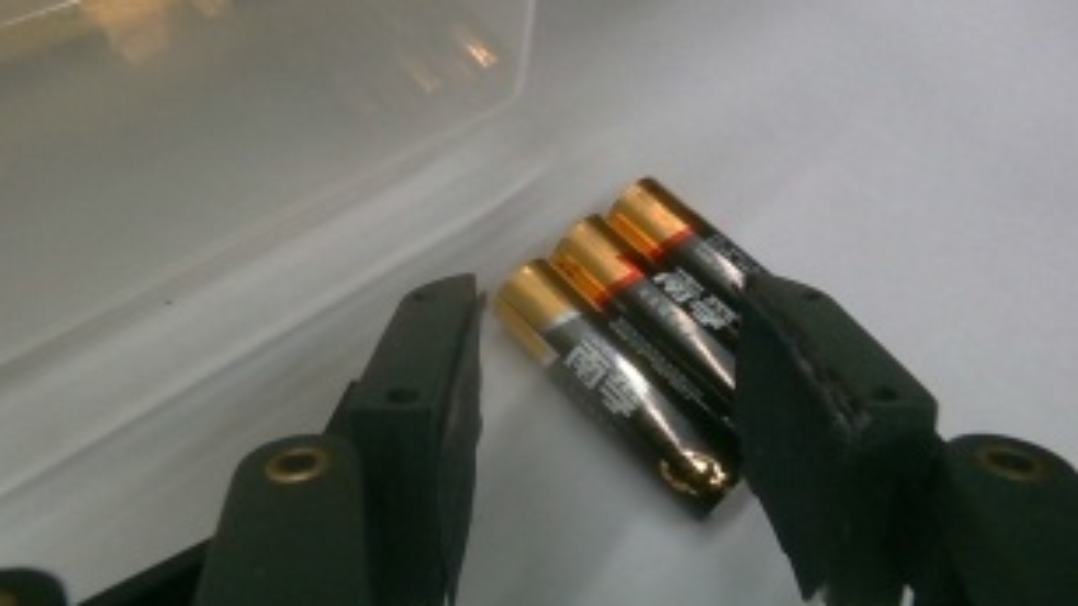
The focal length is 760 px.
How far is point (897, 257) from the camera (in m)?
0.154
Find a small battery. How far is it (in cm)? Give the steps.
Location: (544, 313)
Edges: (509, 277), (720, 498)
Apparent span = √((720 - 509)² + (498 - 277)²) = 306 px
True span ≈ 5.0 cm
Depth = focal length · true span / apparent span = 760 · 5.0 / 306 = 12.4 cm
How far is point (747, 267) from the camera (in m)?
0.134
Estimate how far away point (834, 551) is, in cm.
7.4
